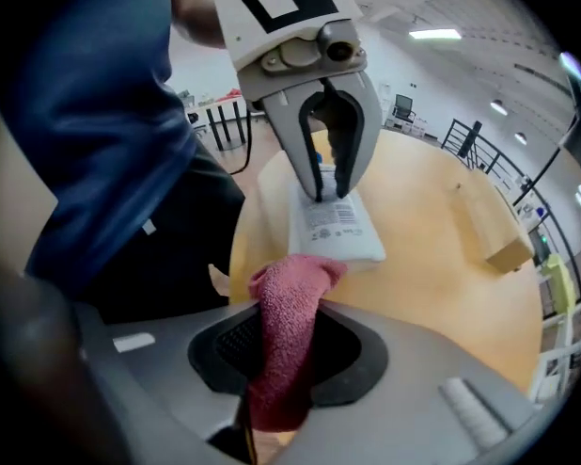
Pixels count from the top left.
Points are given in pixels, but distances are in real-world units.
> Based on this photo, what's the distance between the spot at pixel (x=391, y=264) and the spot at pixel (x=374, y=193)?
Around 138 millimeters, point to point.
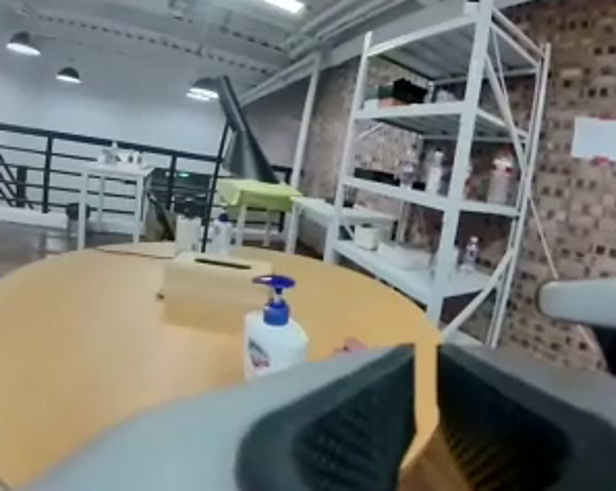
> Based on this photo, what's the distance between the spot at pixel (x=519, y=110) and the spot at pixel (x=283, y=210)?
Around 2203 millimeters, point to point.
